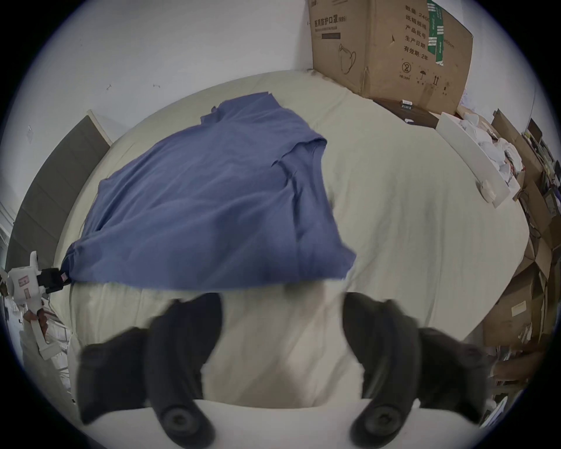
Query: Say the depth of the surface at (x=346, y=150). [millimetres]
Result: 235 millimetres
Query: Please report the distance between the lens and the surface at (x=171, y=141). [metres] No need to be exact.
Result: 0.35 metres
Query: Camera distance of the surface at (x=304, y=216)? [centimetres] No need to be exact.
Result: 18 centimetres
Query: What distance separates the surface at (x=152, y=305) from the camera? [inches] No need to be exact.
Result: 6 inches
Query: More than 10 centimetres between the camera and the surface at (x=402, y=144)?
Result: Yes
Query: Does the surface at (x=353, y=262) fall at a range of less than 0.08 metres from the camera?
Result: No
